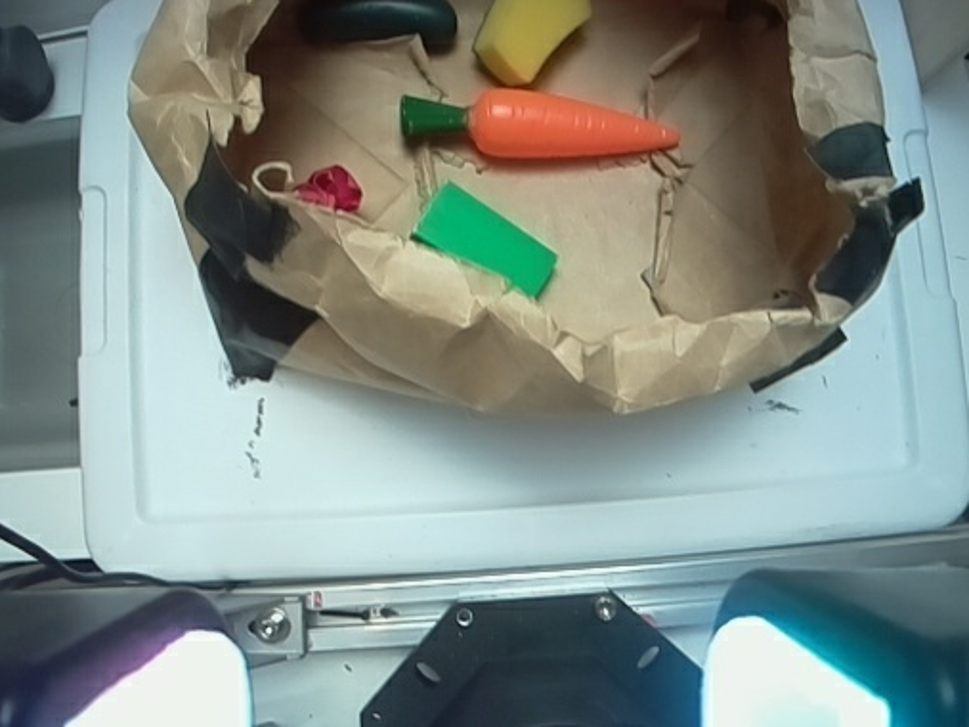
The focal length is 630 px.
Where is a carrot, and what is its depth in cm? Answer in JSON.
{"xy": [568, 123], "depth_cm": 26.7}
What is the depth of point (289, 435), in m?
0.274
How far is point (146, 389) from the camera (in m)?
0.276
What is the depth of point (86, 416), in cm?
27.3
